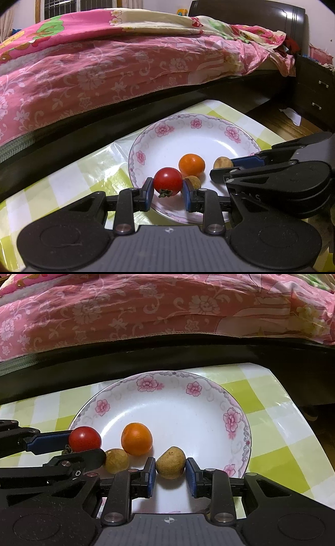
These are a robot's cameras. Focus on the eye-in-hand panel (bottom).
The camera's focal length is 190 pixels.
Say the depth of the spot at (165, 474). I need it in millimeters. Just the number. 140
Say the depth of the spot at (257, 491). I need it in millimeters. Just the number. 69
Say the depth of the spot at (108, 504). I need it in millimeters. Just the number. 62
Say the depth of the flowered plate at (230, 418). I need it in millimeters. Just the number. 181
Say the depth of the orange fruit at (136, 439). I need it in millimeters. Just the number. 170
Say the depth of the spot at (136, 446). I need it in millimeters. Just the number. 169
